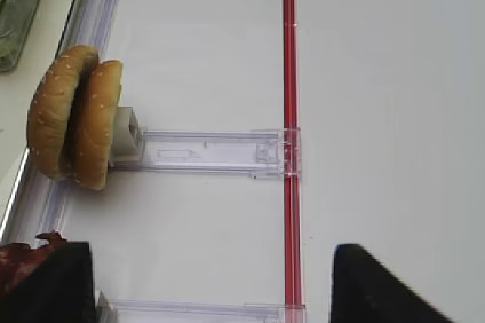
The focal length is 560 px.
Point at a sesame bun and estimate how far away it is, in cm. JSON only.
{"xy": [64, 80], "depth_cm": 33.7}
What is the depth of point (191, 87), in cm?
44.7
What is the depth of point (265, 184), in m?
0.389
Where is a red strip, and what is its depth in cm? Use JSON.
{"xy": [293, 266], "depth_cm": 35.3}
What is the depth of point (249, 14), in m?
0.493
